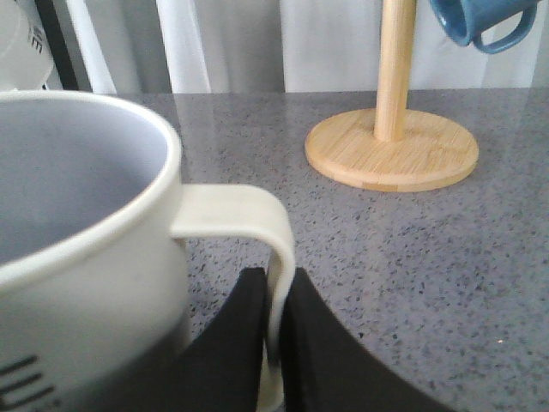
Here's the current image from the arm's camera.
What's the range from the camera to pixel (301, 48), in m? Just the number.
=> 0.454
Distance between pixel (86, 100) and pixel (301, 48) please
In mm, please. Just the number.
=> 379
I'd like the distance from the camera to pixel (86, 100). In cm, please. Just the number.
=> 10.8
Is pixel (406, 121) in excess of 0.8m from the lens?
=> Nope
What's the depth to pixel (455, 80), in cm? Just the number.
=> 44.2
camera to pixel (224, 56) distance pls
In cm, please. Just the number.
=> 47.9
